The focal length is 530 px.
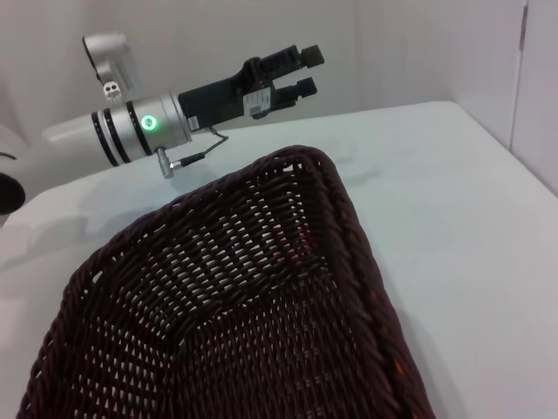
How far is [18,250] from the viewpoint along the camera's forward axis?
671 mm

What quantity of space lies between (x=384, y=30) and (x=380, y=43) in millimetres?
20

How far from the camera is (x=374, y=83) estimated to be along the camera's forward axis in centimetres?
87.5

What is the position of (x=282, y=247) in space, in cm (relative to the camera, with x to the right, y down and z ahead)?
(-0.3, 3.5, 49.8)

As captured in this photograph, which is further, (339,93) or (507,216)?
(339,93)

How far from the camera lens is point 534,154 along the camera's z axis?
57.9cm

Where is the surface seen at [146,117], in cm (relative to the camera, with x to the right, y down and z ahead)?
(-14.5, -9.8, 55.4)

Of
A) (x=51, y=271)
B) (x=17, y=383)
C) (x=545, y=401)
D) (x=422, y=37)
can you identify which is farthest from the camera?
(x=422, y=37)

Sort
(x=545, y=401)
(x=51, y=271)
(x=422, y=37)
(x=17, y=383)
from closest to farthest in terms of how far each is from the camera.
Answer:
(x=545, y=401), (x=17, y=383), (x=51, y=271), (x=422, y=37)

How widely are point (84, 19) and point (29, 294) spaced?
466 mm

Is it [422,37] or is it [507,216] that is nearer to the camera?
[507,216]

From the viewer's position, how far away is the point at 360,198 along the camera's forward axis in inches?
24.02

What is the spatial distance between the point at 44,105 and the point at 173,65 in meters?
0.239

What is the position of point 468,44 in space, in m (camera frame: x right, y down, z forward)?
(0.237, -0.214, 0.687)

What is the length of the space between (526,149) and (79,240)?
543 mm

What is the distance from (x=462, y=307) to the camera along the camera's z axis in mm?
447

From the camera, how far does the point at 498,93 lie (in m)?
0.638

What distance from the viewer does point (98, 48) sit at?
587mm

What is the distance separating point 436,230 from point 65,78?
2.202 feet

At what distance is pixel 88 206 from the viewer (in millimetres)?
740

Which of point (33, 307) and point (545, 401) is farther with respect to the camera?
point (33, 307)

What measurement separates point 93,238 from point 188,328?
24.6cm

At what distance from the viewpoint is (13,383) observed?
484 millimetres
